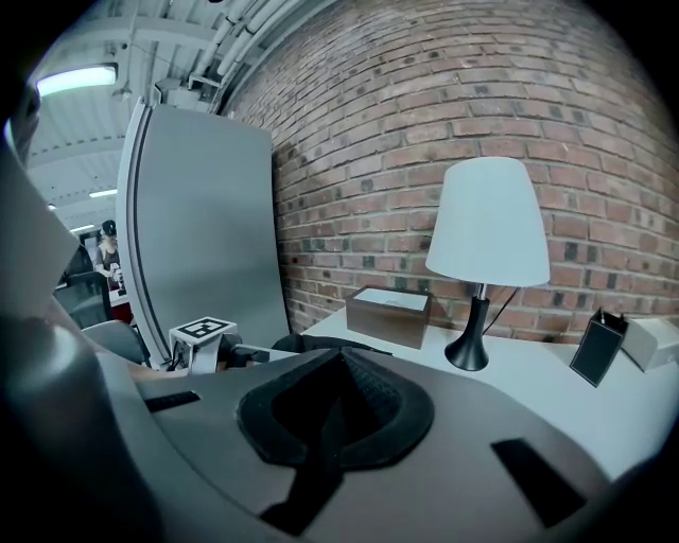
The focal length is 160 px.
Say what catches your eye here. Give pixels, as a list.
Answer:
- thin black strap (313, 451)

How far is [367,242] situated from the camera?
0.48 meters

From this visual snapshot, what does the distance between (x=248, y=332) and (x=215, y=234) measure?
39.0cm

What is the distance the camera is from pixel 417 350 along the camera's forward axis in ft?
1.05

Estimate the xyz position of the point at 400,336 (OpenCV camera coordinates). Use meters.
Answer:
(0.136, 0.157, 0.339)

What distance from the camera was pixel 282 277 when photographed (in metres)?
0.79

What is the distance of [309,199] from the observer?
0.58 metres

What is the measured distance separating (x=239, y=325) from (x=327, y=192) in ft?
1.93

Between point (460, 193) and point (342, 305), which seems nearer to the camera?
point (460, 193)

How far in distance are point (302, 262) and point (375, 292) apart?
0.36m

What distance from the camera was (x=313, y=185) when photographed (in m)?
0.56

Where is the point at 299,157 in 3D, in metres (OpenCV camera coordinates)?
(-0.170, -0.454, 0.571)

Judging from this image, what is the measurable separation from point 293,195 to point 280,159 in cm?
21.5

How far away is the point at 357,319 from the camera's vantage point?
15.89 inches

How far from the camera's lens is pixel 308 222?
0.61 metres

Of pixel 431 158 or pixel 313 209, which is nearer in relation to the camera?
pixel 431 158

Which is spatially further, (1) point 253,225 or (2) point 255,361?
(1) point 253,225

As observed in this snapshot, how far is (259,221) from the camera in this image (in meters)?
0.58
